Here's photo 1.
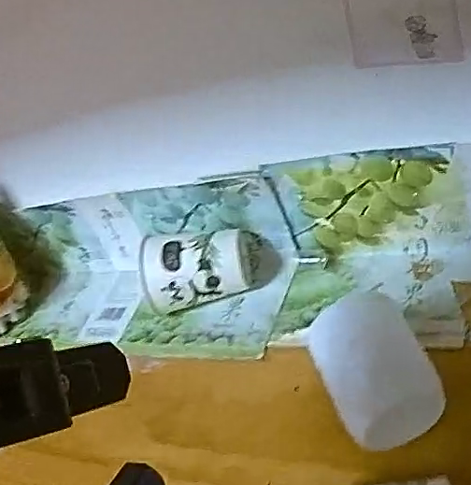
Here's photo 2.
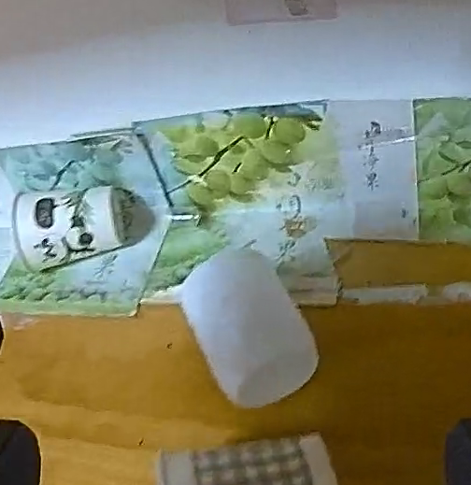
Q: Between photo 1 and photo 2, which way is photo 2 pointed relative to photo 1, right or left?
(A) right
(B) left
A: (A) right
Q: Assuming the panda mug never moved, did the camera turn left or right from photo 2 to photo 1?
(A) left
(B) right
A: (A) left
